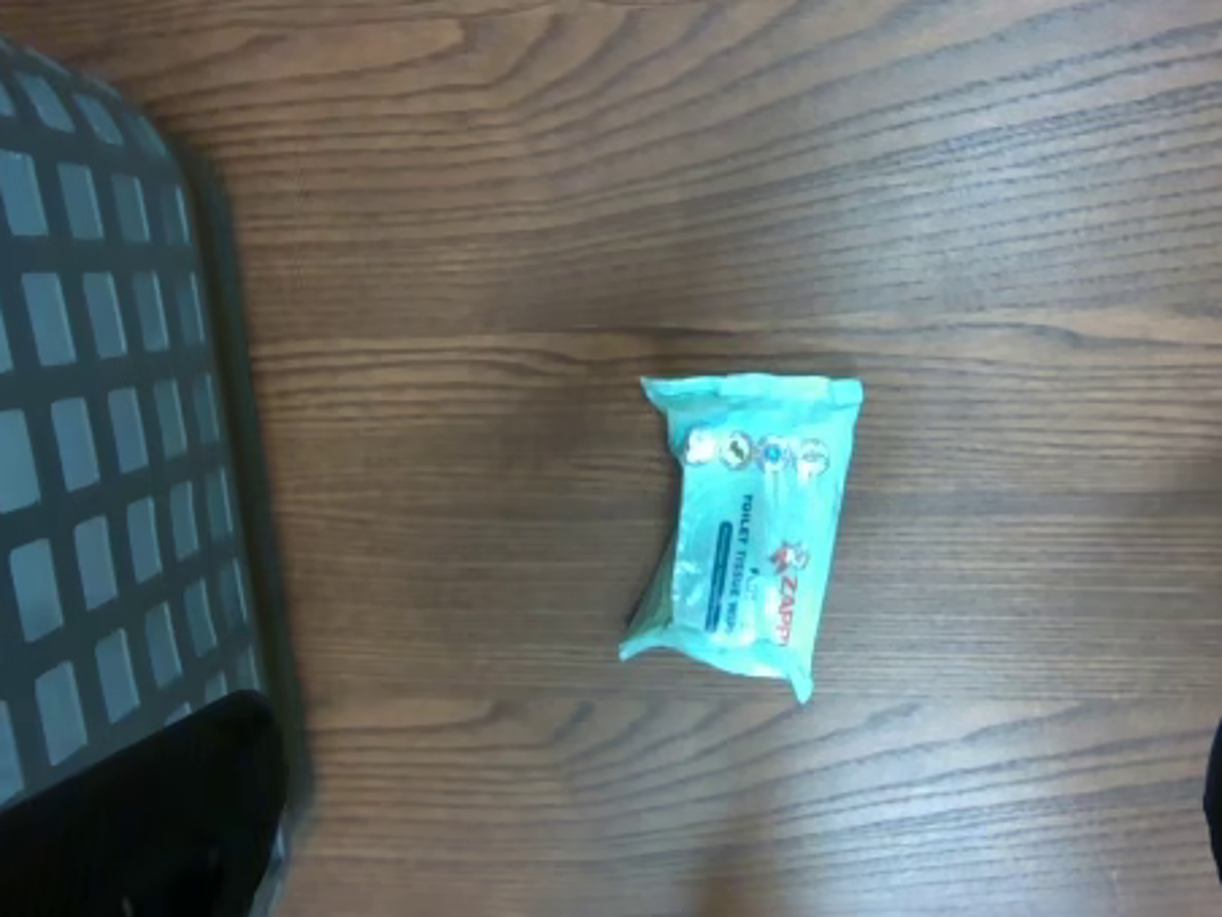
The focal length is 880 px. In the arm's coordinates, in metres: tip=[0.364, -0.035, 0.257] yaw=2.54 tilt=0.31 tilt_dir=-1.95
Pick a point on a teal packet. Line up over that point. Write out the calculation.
Teal packet: at (761, 428)
Spot straight below the gripper: (777, 418)
Error right in the image ~ -0.007 m
Error up in the image ~ -0.005 m
Image right, in the arm's axes = (cos(yaw), sin(yaw)) = (cos(2.54), sin(2.54)) = (-0.824, 0.566)
Image up, in the arm's axes = (-sin(yaw), cos(yaw)) = (-0.566, -0.824)
Move = error right * image right + error up * image up = -0.007 * (-0.824, 0.566) + (-0.005) * (-0.566, -0.824) = (0.009, 0.000) m
Goal = tip + move = (0.364, -0.035) + (0.009, 0.000) = (0.373, -0.035) m
Distance to move = sqrt(0.009**2 + 0.000**2) = 0.009 m
Lined up to begin with (within 0.02 m)? 0.009 < 0.02, so yes
